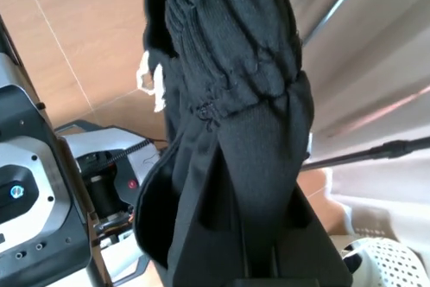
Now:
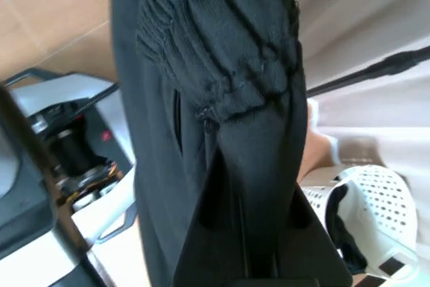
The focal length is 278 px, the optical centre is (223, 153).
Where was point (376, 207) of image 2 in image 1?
[391, 284]
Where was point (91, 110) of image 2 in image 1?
[122, 160]
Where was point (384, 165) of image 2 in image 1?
[397, 240]
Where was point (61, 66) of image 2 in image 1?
[103, 119]
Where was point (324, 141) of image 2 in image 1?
[338, 208]
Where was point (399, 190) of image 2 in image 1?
[414, 268]
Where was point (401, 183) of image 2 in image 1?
[415, 260]
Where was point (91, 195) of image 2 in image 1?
[109, 239]
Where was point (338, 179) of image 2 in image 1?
[351, 248]
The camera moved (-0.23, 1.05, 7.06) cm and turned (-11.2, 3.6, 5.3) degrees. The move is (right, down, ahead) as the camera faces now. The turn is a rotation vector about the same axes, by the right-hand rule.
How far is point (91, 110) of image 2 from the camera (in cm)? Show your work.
Same point in image 1: (122, 160)
Lens distortion: small
Without the rotation = (122, 160) rotated by (11.2, -3.6, -5.3) degrees = (99, 115)
Shift in x = 99 - 91 = 8 px, too small to triangulate
Depth ≈ 88.2 cm
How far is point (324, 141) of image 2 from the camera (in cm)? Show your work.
Same point in image 1: (338, 208)
Lens distortion: small
Without the rotation = (338, 208) rotated by (11.2, -3.6, -5.3) degrees = (318, 143)
Shift in x = 318 - 324 = -6 px, too small to triangulate
Depth ≈ 130.8 cm
